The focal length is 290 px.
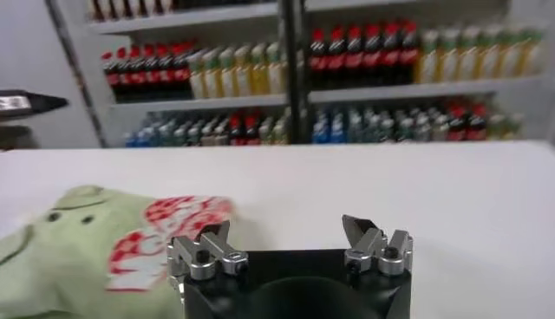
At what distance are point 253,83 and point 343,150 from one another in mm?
861

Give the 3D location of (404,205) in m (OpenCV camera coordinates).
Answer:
(0.160, 0.055, 0.370)

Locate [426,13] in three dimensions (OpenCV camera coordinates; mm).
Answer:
(683, -701, 1338)

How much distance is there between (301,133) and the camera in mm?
1226

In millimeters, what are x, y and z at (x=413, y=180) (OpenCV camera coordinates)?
(194, 26, 421)

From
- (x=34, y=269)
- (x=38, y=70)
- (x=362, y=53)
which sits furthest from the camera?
(x=38, y=70)

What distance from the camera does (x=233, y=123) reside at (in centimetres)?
139.1

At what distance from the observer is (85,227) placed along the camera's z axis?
38.4 centimetres

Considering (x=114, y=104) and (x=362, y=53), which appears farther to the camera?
(x=114, y=104)

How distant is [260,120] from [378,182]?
3.505 feet

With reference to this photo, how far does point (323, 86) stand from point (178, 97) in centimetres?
68.5

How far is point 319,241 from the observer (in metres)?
0.328

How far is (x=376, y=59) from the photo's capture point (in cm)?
116.7

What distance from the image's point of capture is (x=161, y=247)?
1.101ft

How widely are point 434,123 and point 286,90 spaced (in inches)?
25.38

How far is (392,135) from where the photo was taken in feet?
4.189

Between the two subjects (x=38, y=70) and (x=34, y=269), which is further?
(x=38, y=70)

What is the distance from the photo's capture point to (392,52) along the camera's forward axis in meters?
1.150

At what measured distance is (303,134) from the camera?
1.244m

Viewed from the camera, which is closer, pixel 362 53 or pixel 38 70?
pixel 362 53

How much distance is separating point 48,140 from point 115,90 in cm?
150.2

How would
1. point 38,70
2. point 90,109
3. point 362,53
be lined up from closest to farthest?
point 362,53 < point 90,109 < point 38,70

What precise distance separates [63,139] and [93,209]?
246.4 centimetres
